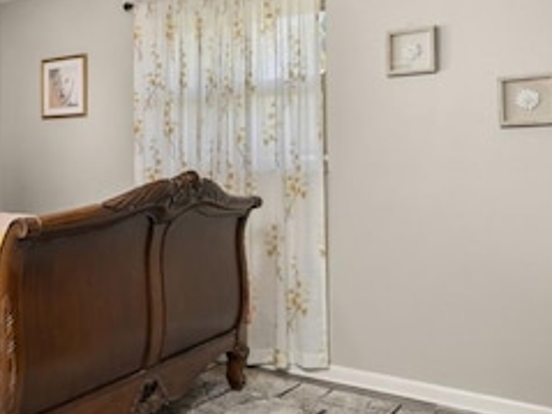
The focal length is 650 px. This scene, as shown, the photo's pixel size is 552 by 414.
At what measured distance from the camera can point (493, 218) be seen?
11.8ft

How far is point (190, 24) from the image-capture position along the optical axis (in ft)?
13.7

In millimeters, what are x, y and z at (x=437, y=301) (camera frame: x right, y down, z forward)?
(763, 479, 3709)

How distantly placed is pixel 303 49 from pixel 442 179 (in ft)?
3.34

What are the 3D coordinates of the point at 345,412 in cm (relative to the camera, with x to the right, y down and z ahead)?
(29, 100, 342)

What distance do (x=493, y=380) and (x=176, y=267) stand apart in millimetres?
1684

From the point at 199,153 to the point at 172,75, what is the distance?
56 cm

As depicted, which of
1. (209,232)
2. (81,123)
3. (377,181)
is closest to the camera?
(209,232)

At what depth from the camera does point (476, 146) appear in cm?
360

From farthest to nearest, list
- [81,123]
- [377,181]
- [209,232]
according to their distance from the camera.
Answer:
1. [81,123]
2. [377,181]
3. [209,232]

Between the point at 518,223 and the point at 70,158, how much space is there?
2.95 metres

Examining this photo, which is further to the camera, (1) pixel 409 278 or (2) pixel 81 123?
(2) pixel 81 123

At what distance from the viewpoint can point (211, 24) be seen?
4108 mm

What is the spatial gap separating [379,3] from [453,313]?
5.43ft

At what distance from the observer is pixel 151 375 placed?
109 inches

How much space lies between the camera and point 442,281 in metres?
3.70

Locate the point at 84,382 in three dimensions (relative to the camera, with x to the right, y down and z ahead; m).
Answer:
(-0.72, 0.66, 2.37)

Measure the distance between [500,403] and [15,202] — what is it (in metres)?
3.62

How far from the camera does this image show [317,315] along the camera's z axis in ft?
12.8

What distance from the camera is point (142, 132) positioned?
436cm

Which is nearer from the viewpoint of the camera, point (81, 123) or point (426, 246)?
point (426, 246)

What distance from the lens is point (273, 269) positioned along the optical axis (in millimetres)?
4024

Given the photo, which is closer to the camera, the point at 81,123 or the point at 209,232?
the point at 209,232
